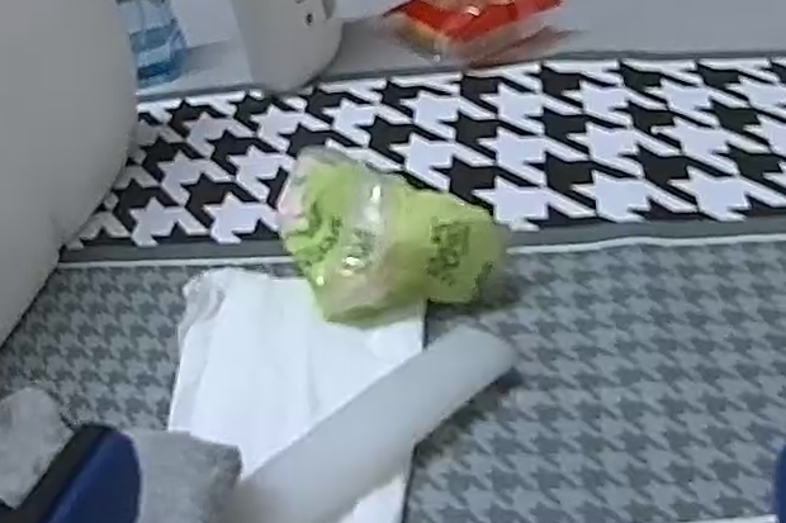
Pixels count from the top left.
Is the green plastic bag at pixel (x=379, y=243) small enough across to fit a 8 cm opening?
yes
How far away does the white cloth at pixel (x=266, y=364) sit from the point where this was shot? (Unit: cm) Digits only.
21.6
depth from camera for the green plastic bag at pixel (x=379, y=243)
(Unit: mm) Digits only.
219
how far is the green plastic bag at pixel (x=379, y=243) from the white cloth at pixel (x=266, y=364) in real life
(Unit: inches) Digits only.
1.9
